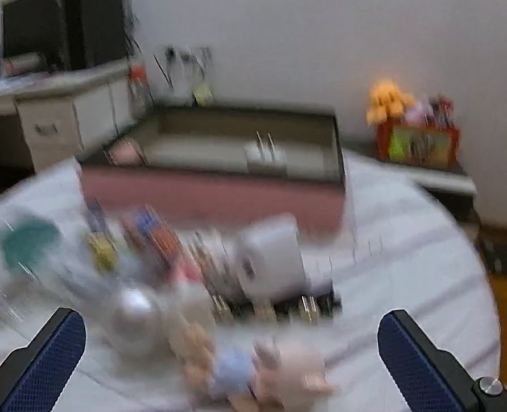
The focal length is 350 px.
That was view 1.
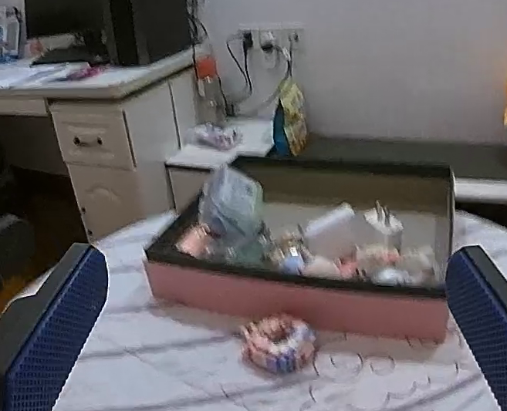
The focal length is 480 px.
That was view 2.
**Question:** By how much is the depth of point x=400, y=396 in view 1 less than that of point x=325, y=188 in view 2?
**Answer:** 41.5 centimeters

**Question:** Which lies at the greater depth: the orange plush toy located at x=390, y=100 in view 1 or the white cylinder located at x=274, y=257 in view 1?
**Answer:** The orange plush toy

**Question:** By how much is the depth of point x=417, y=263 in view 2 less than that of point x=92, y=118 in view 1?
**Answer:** 82.6 centimeters

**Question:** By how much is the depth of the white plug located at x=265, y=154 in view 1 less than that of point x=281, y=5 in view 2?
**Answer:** 111.4 centimeters

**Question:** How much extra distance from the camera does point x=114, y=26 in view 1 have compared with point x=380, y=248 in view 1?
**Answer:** ~97.6 centimeters

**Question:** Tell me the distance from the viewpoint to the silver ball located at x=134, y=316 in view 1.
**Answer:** ~18.9 centimeters

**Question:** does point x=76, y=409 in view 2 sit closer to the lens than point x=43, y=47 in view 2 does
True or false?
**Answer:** True

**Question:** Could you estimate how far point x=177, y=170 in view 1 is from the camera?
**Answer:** ~32.3 centimeters

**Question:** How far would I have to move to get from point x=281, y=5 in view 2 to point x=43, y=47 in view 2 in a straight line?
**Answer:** ~116.8 centimeters

